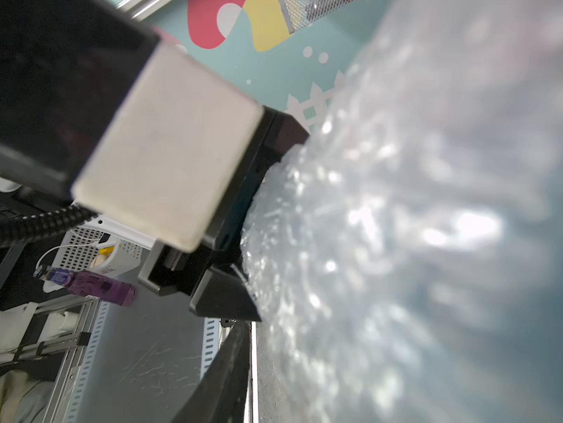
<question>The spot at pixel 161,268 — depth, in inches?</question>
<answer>4.5 in.</answer>
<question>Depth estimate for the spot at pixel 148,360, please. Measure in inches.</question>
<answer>21.6 in.</answer>
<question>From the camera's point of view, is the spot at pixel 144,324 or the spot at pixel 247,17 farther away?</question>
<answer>The spot at pixel 144,324.</answer>
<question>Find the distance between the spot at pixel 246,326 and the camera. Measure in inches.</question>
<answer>3.1 in.</answer>
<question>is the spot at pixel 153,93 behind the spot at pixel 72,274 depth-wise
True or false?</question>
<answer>False.</answer>
